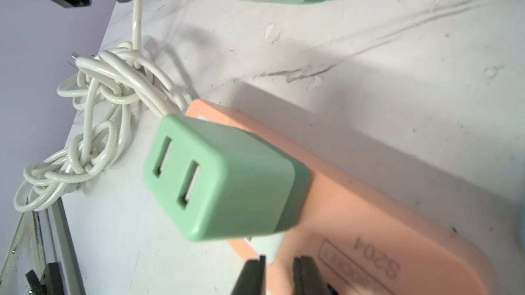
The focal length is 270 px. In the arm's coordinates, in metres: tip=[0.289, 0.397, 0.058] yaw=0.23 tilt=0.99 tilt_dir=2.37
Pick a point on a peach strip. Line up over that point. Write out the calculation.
Peach strip: at (377, 216)
Going straight down, the gripper lands at: (297, 269)
Offset right in the picture ≈ 0.032 m
Offset up in the picture ≈ 0.017 m
Picture right, in the arm's axes = (cos(yaw), sin(yaw)) = (cos(0.23), sin(0.23)) = (0.974, 0.228)
Picture up, in the arm's axes = (-sin(yaw), cos(yaw)) = (-0.228, 0.974)
Move = offset right × picture right + offset up × picture up = 0.032 × (0.974, 0.228) + 0.017 × (-0.228, 0.974) = (0.027, 0.024) m
Target = tip + move = (0.289, 0.397) + (0.027, 0.024) = (0.316, 0.421) m
Length of the move = √(0.027² + 0.024²) = 0.036 m
Already lined up (within 0.02 m)? 0.036 ≥ 0.02, so no
